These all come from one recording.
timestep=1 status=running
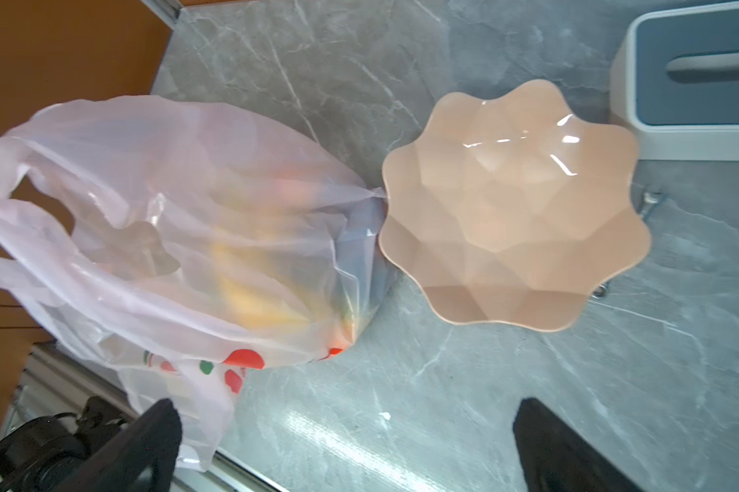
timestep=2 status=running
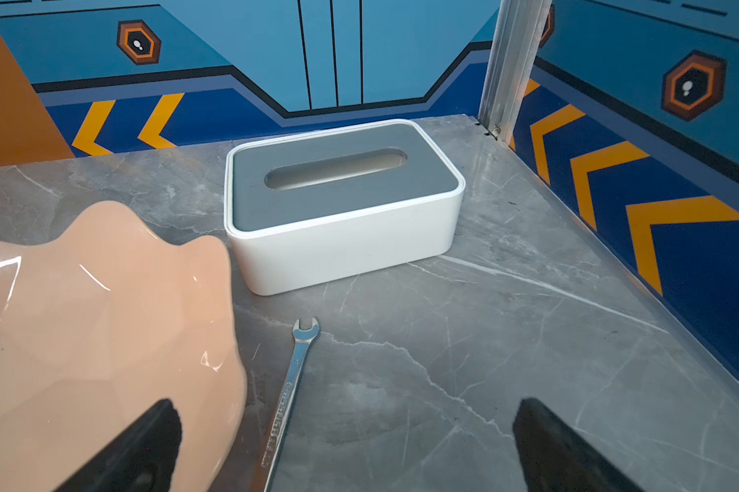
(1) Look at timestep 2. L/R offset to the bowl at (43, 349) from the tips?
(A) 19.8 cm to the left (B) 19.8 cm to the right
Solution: A
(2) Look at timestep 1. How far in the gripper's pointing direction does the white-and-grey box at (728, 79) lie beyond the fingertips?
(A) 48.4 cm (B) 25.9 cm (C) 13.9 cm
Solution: B
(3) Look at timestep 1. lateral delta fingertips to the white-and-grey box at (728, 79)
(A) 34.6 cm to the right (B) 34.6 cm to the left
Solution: A
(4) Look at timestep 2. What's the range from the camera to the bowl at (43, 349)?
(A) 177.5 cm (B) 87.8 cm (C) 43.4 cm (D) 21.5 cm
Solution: D
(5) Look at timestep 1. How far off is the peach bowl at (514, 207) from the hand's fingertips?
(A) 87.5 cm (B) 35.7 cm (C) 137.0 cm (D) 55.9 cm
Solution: B
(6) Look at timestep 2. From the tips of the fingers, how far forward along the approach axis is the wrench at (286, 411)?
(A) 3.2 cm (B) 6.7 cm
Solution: B
